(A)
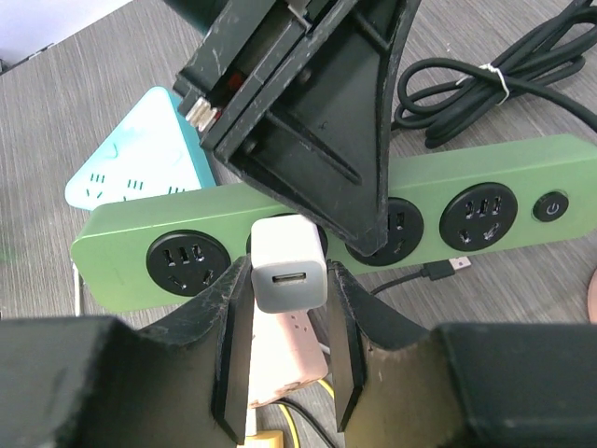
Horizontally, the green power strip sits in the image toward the right.
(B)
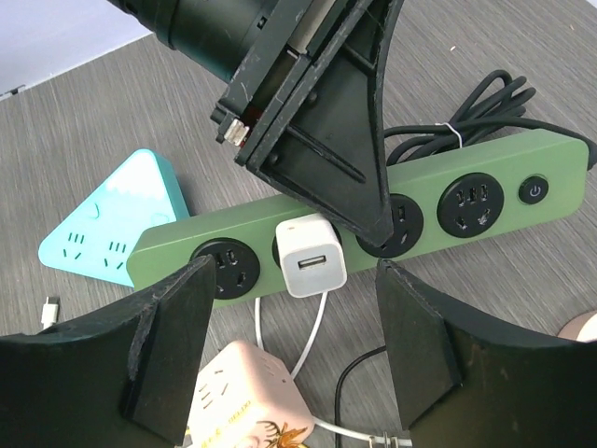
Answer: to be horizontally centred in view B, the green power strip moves left.
